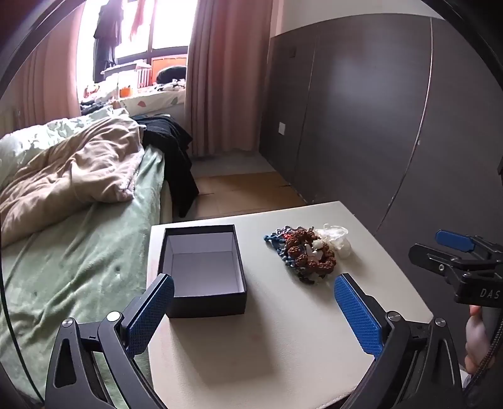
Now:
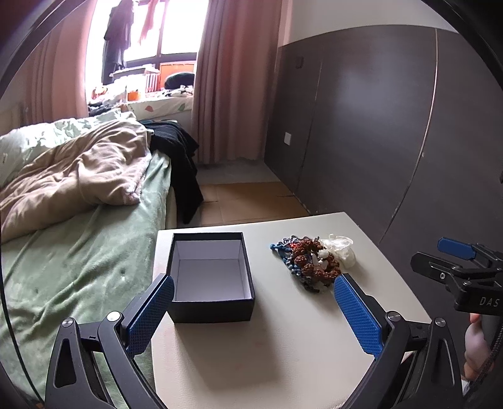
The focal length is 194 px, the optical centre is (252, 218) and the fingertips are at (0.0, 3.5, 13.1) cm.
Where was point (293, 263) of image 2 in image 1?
[286, 254]
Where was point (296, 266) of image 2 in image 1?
[290, 257]
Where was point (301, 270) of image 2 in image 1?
[295, 261]
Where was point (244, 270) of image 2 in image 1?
[236, 263]
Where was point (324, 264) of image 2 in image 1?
[318, 254]
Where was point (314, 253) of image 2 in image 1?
[309, 244]
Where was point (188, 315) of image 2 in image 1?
[182, 310]
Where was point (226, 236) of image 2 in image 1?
[218, 229]
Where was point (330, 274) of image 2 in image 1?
[325, 265]
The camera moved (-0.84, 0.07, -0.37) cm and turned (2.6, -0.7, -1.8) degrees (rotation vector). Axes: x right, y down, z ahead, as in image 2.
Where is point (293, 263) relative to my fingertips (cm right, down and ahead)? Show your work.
In image 1: (286, 254)
Lens distortion: small
With the camera's turn undone = (286, 254) rotated by (-2.6, 0.7, 1.8) degrees = (287, 264)
Shift in x = 287 - 293 = -6 px, too small to triangulate
Depth by eye ~ 30.8 cm
Right of the camera ~ 6.6 cm
Down from the camera ~ 7.3 cm
Offset = (right, down, depth) - fingertips = (6.6, 7.3, 30.8) - (0.0, 3.5, 13.1) = (6.6, 3.8, 17.7) cm
Would closing now pinch that exact spot? no
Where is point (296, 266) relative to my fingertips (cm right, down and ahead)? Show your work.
In image 1: (290, 257)
Lens distortion: small
With the camera's turn undone = (290, 257) rotated by (-2.6, 0.7, 1.8) degrees = (291, 268)
Shift in x = 291 - 296 = -5 px, too small to triangulate
Depth by eye ~ 29.3 cm
Right of the camera ~ 6.8 cm
Down from the camera ~ 7.5 cm
Offset = (right, down, depth) - fingertips = (6.8, 7.5, 29.3) - (0.0, 3.5, 13.1) = (6.8, 4.0, 16.2) cm
Would closing now pinch that exact spot? no
